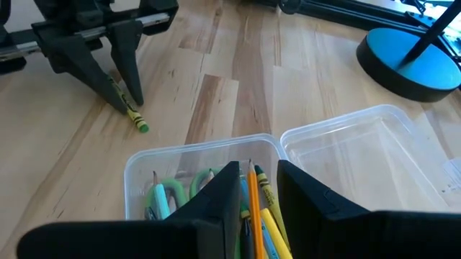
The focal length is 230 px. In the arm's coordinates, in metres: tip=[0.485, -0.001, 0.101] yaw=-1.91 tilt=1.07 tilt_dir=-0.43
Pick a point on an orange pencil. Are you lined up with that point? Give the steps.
Orange pencil: pixel (251, 194)
Spot straight below the gripper: (226, 233)
Offset right in the image ≈ 0.016 m
Offset up in the image ≈ 0.024 m
Image right, in the arm's axes = (cos(yaw), sin(yaw)) = (cos(-1.91), sin(-1.91)) = (-0.333, -0.943)
Image up, in the arm's axes = (-sin(yaw), cos(yaw)) = (0.943, -0.333)
Move = offset right * image right + offset up * image up = 0.016 * (-0.333, -0.943) + 0.024 * (0.943, -0.333) = (0.017, -0.023) m
Goal = tip + move = (0.485, -0.001) + (0.017, -0.023) = (0.502, -0.024) m
Length of the move = sqrt(0.017^2 + (-0.023)^2) = 0.029 m
Lined up (within 0.02 m)? 0.029 >= 0.02, so no
